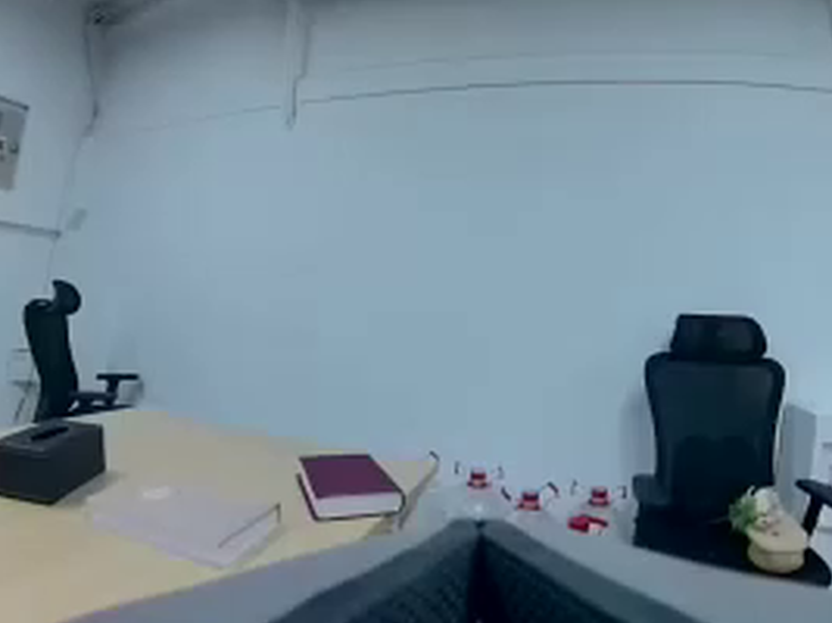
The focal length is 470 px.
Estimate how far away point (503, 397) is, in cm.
188.1
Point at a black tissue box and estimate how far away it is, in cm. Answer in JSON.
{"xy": [48, 462], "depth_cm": 59.0}
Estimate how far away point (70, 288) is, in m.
1.98
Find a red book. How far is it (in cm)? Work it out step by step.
Location: (338, 484)
Edges: (303, 487), (397, 487)
Size in the image = 397 - 303 = 94 px
True size ≈ 16.6 cm
Distance = focal length × true size / size in the image = 470 × 16.6 / 94 = 83.0 cm
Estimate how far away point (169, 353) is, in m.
2.33
